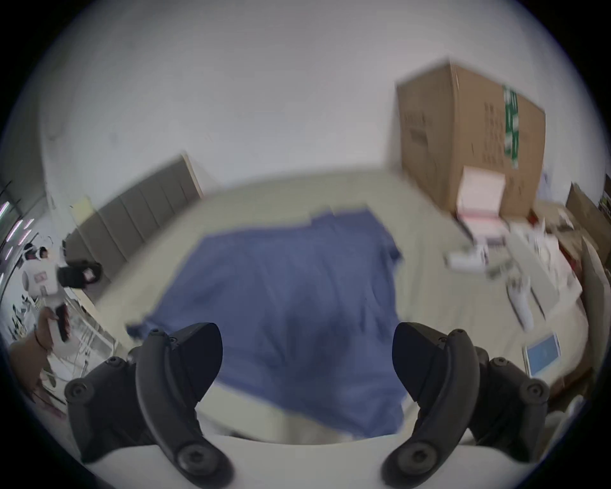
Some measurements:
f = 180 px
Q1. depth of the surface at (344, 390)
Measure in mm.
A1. 202mm

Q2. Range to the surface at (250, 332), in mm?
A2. 316mm

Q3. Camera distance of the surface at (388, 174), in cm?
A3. 84.4cm

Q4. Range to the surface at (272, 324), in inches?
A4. 12.7in

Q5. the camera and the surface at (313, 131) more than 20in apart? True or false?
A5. True

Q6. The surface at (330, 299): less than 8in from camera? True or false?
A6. False

